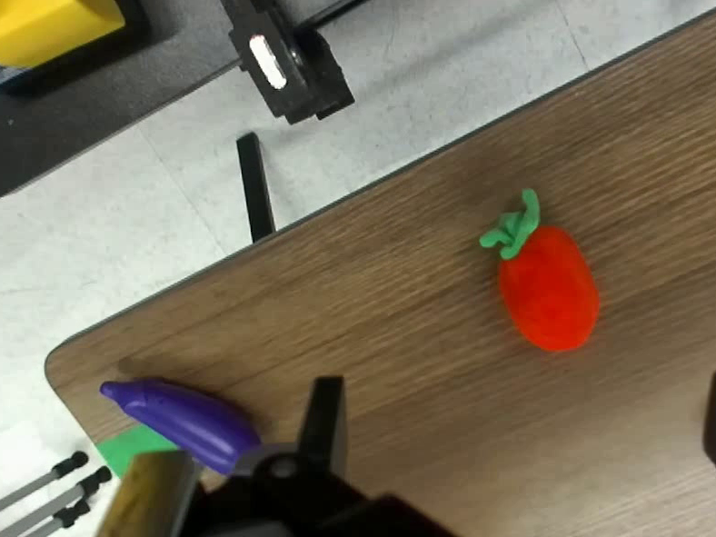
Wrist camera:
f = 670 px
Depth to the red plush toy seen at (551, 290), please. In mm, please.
288mm
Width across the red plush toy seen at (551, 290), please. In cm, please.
3.9cm
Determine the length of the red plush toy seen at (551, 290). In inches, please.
2.6in
